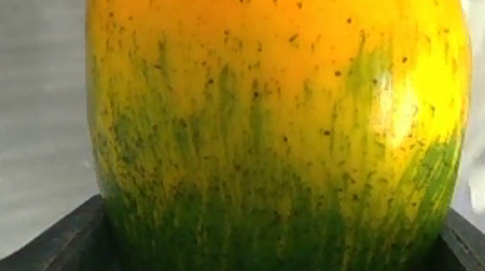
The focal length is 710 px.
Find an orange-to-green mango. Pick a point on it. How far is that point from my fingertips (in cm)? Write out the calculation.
Where the fingertips would meet: at (263, 212), depth ≈ 14.9 cm
Orange-to-green mango: at (279, 47), depth ≈ 9.4 cm
Ahead = object depth - fingertip depth = 9.4 - 14.9 = -5.5 cm
Right of the fingertips ≈ 0.3 cm
Down from the fingertips ≈ -2.8 cm
Total distance = sqrt(ahead^2 + right^2 + down^2) = sqrt((-5.5)^2 + 0.3^2 + (-2.8)^2) = 6.2 cm
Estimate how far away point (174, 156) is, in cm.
10.1
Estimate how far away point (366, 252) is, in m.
0.11
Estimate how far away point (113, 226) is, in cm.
12.4
